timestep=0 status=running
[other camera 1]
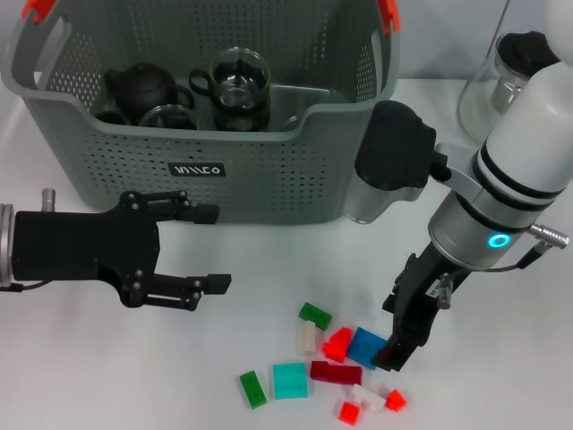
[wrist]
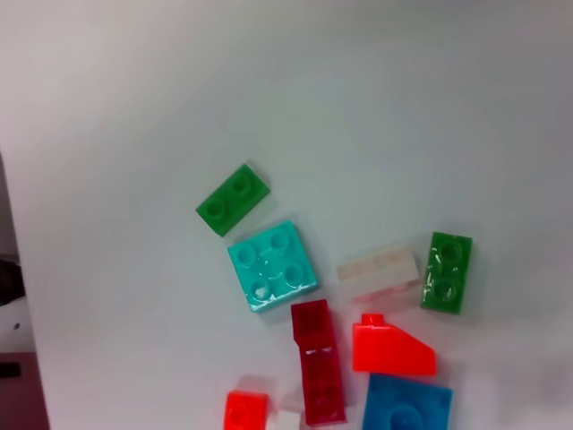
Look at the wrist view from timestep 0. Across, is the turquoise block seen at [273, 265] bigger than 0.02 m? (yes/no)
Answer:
Yes
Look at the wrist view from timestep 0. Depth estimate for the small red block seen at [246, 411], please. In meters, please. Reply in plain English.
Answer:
About 0.223 m from the camera.
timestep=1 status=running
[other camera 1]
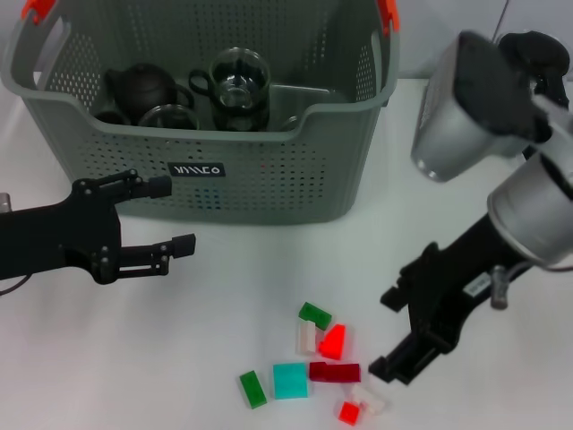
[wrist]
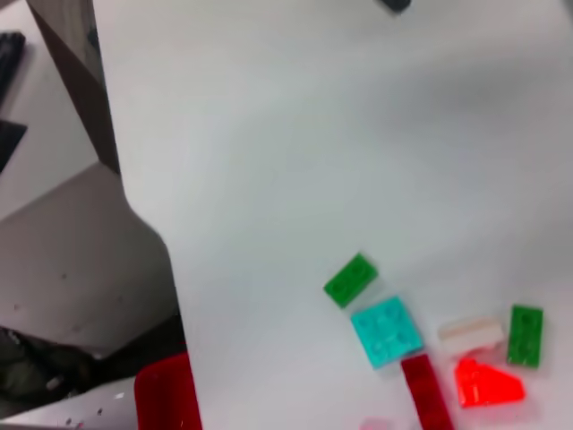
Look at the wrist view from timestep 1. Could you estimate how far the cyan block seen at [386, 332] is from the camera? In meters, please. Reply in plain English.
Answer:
0.308 m, roughly.
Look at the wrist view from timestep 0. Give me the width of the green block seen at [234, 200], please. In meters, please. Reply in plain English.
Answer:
Close to 0.018 m.
